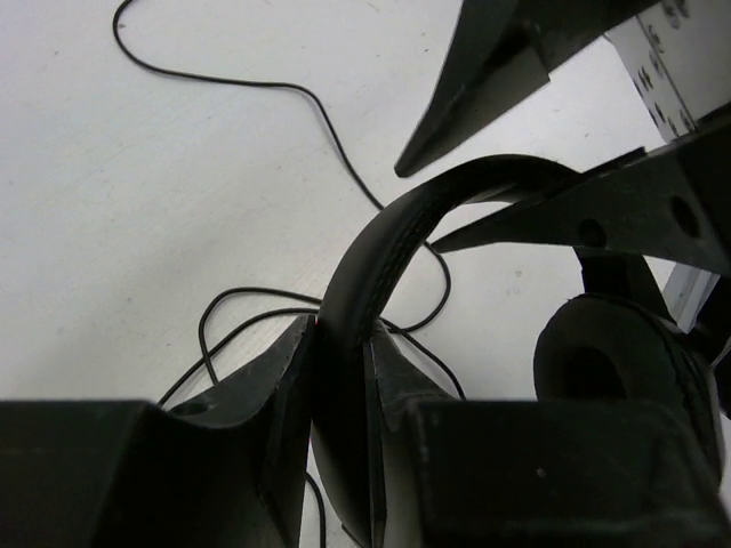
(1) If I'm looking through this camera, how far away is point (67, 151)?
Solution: Approximately 31.1 centimeters.
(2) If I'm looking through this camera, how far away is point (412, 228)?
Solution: Approximately 13.2 centimeters.
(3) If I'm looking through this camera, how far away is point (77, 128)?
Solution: Approximately 31.9 centimeters.
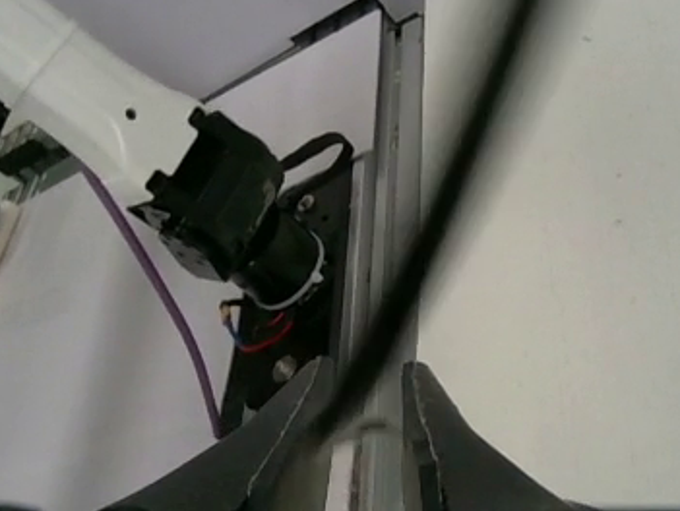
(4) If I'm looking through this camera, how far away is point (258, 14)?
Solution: Approximately 76.2 centimeters.
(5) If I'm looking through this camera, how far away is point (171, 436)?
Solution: Approximately 56.3 centimeters.
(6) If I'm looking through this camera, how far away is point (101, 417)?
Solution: Approximately 63.0 centimeters.
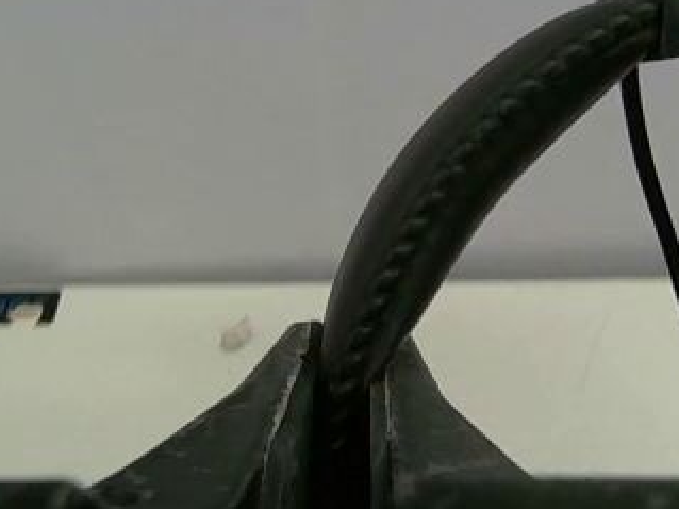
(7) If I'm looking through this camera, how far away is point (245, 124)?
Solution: Approximately 57.4 centimeters.
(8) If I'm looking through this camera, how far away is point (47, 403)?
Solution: Approximately 64.7 centimeters.
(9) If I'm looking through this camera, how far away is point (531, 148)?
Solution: Approximately 11.2 centimeters.
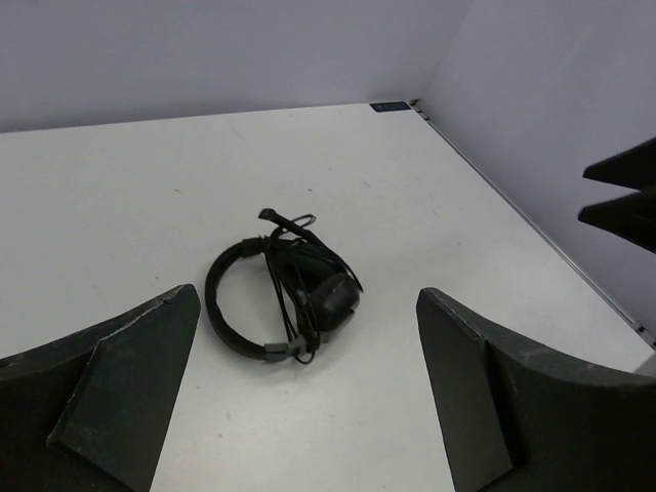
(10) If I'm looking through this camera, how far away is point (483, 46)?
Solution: Approximately 83.5 centimeters.
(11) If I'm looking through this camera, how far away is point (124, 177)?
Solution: Approximately 57.1 centimeters.
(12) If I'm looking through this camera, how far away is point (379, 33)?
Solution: Approximately 77.4 centimeters.
